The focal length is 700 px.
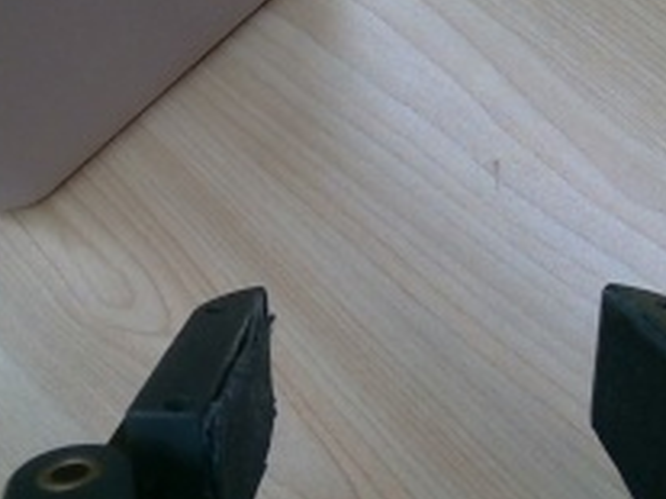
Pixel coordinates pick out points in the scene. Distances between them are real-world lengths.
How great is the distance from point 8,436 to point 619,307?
0.565 feet

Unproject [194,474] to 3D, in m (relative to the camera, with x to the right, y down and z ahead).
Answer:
(-0.014, 0.023, 0.071)

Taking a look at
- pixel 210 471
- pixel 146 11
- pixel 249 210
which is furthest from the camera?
pixel 249 210

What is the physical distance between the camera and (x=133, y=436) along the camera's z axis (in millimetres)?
71

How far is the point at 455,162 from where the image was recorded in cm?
21.2

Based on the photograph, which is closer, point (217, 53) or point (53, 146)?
point (53, 146)

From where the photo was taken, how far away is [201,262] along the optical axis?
208 mm

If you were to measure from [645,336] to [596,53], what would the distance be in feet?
0.524

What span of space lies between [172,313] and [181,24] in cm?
8.1

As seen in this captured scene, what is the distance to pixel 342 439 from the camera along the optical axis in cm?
19.2

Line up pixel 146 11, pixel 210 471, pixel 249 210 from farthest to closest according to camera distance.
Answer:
pixel 249 210
pixel 146 11
pixel 210 471

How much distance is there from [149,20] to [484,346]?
0.126 m

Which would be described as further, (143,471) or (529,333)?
(529,333)

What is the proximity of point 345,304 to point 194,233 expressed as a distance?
50 mm

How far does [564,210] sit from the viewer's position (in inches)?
8.12

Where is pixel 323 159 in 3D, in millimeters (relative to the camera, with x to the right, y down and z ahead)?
(-3, -27, 215)

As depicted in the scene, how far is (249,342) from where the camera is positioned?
0.091 metres

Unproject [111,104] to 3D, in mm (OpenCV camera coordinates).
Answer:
(-62, -40, 203)

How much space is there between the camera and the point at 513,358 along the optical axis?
19.5 centimetres

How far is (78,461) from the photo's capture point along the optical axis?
6.9 cm

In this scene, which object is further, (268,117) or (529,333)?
(268,117)

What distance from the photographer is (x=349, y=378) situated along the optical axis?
0.196 metres
